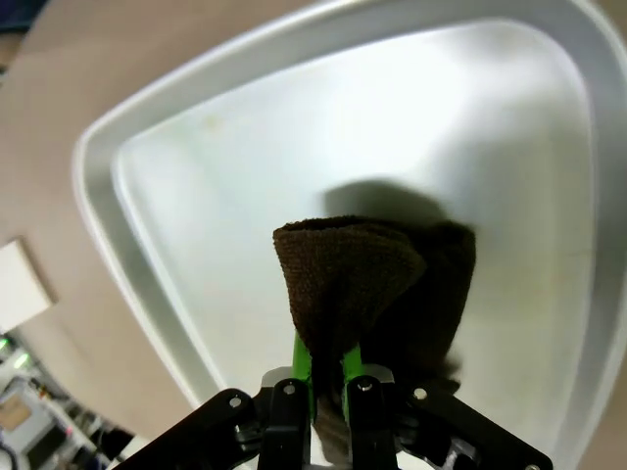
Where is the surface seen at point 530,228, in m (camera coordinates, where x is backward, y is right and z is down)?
(-0.135, 0.093, -0.006)

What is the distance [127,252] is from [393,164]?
7.40 inches

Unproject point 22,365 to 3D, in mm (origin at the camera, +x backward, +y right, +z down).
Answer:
(-1508, -1722, 727)

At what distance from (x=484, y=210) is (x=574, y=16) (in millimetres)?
89

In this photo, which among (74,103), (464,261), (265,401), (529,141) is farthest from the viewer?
(74,103)

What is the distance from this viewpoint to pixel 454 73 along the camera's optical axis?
12.0cm

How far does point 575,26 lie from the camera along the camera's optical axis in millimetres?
83

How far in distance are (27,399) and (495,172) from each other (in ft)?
11.051

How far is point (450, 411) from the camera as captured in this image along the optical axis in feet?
0.277

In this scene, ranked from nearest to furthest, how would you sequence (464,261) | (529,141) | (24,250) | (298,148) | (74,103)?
(529,141) → (464,261) → (298,148) → (74,103) → (24,250)

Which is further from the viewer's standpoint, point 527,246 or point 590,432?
point 590,432

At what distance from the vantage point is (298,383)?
0.333 feet

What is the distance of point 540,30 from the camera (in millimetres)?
96

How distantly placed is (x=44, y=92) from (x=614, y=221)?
1.271 ft

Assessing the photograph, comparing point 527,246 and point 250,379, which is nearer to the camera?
point 527,246

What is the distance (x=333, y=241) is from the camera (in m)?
0.121

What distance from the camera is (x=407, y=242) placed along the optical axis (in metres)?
0.127

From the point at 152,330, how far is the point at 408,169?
0.702 feet

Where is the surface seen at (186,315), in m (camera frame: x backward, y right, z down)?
(-0.258, -0.097, 0.056)

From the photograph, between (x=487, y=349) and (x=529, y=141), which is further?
(x=487, y=349)

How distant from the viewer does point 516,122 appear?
119 millimetres

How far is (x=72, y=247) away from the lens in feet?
0.995

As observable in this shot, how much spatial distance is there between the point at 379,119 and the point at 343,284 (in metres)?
0.070
